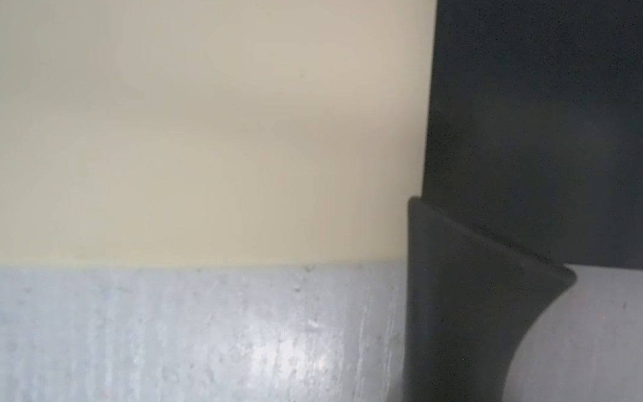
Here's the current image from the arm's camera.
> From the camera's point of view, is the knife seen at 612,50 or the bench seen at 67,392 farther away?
The bench
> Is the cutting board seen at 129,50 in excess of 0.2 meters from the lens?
No
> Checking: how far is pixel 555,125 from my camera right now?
0.077 meters
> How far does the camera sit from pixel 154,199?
0.098 meters
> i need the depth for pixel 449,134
0.081 meters
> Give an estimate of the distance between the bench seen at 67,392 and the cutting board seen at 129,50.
0.076 meters
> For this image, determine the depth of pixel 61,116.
0.098 meters
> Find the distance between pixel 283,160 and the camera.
0.091 meters
